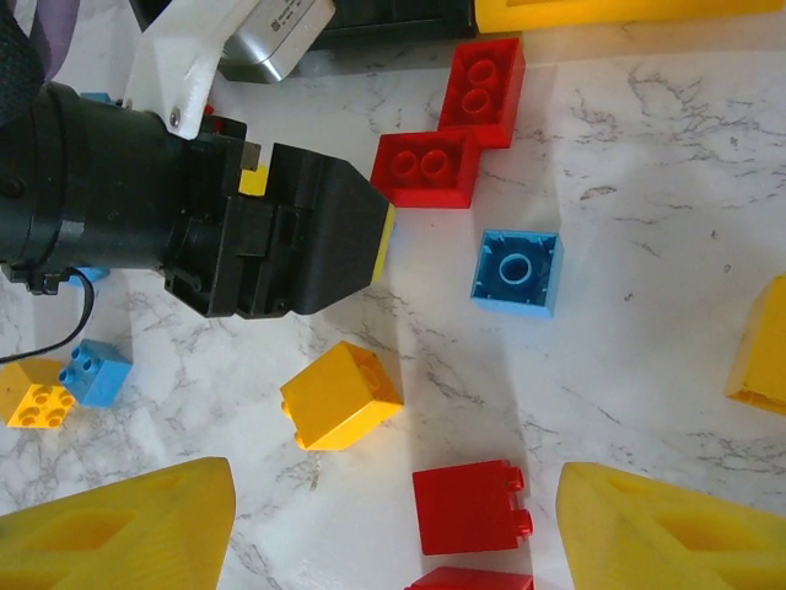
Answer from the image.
Prompt: Along the camera's axes, how far is it from the yellow lego at (345,393) to the square blue lego at (520,263) in each of left/right, up/down and forward/back? Measure in m.
Response: right by 0.073 m, up by 0.055 m, back by 0.003 m

Prompt: Would the robot find the square blue lego at (520,263) too wide for its fingers, which open to 0.02 m? Answer yes or no.
Response: yes

Prompt: Is the yellow lego at (345,393) too wide for a parallel gripper with a 0.07 m stroke? Answer yes or no.
Response: no

